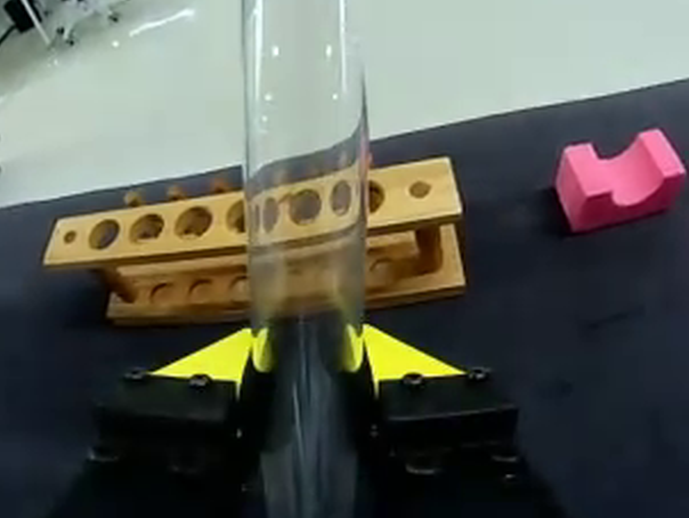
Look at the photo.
**Can you tell how far the single wooden rack located at (414, 192) is from the camera?
(A) 0.232 m (B) 0.136 m**
(A)

**Say the depth of pixel (71, 165).
(A) 1.743 m (B) 1.050 m**
(A)

**how far apart pixel (398, 119) and the single wooden rack located at (414, 192)
(A) 1.427 m (B) 0.843 m**
(A)

**Of pixel (669, 489) and pixel (398, 119), which is a longer way from the camera?
(A) pixel (398, 119) (B) pixel (669, 489)**
(A)

**Pixel (427, 245) is how far from the camera?
(A) 0.476 m (B) 0.266 m**
(B)

